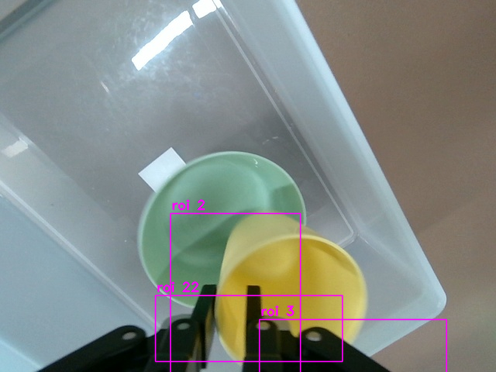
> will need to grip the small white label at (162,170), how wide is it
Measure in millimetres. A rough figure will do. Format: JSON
{"answer_mm": 18}
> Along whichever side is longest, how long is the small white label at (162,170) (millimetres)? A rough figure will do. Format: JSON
{"answer_mm": 35}
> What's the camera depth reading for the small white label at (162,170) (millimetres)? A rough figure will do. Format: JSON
{"answer_mm": 240}
